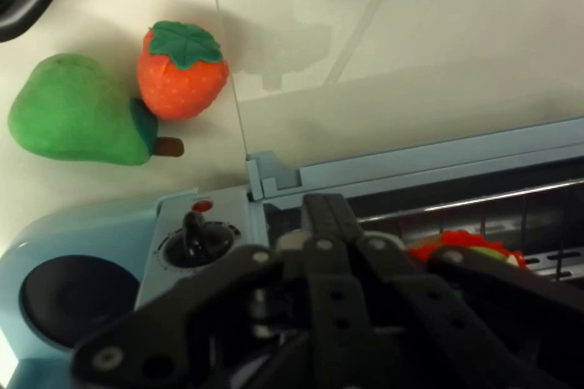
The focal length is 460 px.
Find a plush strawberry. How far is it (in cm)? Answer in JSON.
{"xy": [182, 66], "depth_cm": 24.2}
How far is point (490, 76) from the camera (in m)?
0.297
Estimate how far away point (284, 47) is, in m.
0.286
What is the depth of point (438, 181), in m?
0.274
